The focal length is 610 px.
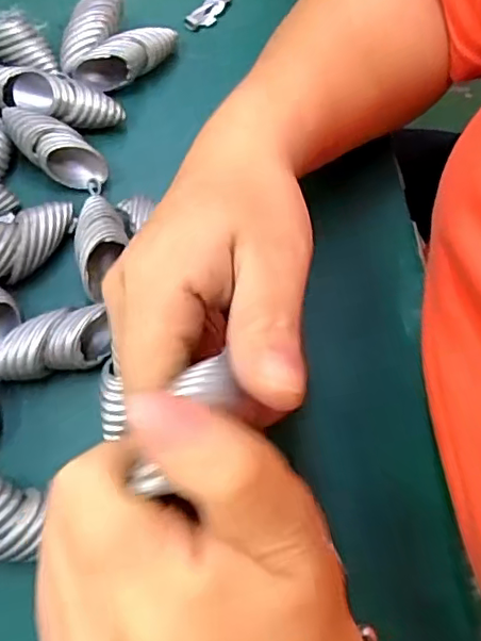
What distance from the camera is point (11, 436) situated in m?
0.271

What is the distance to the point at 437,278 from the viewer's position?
26.8 cm

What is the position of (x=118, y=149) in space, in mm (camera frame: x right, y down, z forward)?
(-69, -97, 319)

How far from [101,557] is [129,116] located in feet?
0.804

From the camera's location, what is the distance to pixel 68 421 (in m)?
0.279

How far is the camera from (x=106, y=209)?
0.287 metres

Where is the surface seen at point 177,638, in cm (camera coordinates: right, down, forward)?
(-1.5, 6.5, 14.4)

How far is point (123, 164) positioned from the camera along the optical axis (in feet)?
1.037

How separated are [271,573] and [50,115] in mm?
246

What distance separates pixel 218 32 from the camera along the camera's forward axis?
35.0cm

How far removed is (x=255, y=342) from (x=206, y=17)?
0.265 meters

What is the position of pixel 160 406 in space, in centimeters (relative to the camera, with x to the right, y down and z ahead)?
(-2.0, 1.8, 15.1)

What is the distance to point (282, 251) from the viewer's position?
7.57 inches

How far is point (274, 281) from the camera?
0.609 feet

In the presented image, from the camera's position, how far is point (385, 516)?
27.7 centimetres
